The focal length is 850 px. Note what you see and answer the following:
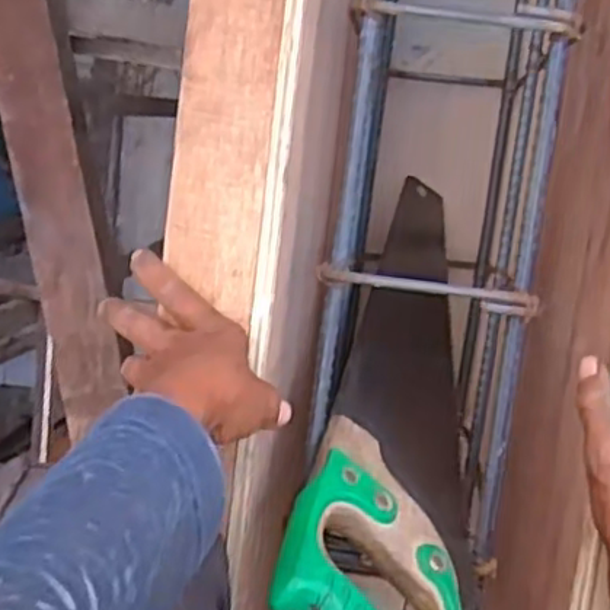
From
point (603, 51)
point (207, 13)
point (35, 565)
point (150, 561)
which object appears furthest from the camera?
point (603, 51)

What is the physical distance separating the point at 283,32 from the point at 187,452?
24.4 centimetres

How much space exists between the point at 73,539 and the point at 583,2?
700mm

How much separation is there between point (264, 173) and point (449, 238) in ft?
1.304

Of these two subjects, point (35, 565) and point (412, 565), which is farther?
point (412, 565)

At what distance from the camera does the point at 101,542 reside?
1.128ft

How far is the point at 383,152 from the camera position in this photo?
2.777 feet

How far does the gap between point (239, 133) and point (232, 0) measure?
77 mm

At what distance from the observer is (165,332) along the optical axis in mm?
513

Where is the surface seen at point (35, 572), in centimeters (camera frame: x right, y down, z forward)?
(-9.6, 9.5, 32.2)

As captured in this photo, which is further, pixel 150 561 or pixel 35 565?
pixel 150 561

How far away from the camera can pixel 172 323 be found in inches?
20.35

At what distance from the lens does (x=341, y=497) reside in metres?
0.530

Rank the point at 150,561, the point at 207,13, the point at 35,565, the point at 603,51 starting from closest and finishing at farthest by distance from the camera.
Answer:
1. the point at 35,565
2. the point at 150,561
3. the point at 207,13
4. the point at 603,51

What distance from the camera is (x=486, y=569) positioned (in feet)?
1.883

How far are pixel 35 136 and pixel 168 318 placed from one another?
46.7 cm

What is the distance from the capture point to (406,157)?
849 mm

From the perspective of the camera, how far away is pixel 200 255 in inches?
20.37

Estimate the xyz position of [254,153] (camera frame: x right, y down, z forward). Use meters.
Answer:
(-0.030, -0.090, 0.501)

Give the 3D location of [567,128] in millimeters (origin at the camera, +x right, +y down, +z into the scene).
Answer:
(265, -178, 833)

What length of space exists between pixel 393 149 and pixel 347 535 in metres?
0.438

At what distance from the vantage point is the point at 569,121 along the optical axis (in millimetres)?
826
